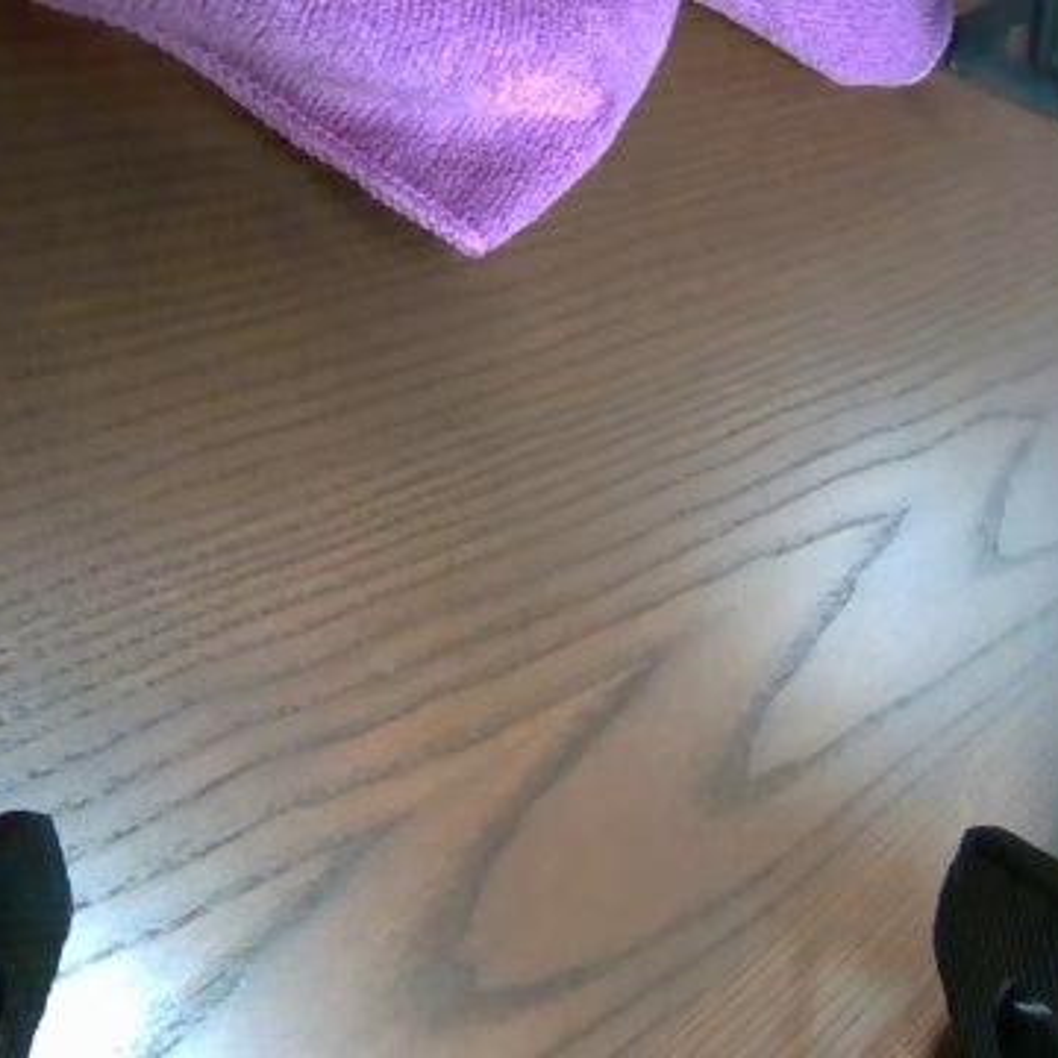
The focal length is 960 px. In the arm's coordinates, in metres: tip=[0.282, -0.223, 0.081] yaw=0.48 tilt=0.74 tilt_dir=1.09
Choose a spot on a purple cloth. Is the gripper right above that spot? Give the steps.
Purple cloth: pixel (459, 101)
Spot straight below the gripper: (181, 694)
Offset right in the image ≈ 0.044 m
Offset up in the image ≈ 0.106 m
Image right, in the arm's axes = (cos(yaw), sin(yaw)) = (cos(0.48), sin(0.48)) = (0.887, 0.462)
Image up, in the arm's axes = (-sin(yaw), cos(yaw)) = (-0.462, 0.887)
Move = offset right × image right + offset up × image up = 0.044 × (0.887, 0.462) + 0.106 × (-0.462, 0.887) = (-0.010, 0.114) m
Target = tip + move = (0.282, -0.223) + (-0.010, 0.114) = (0.272, -0.109) m
Length of the move = √((-0.010)² + 0.114²) = 0.114 m
Lined up (within 0.02 m)? 0.114 ≥ 0.02, so no
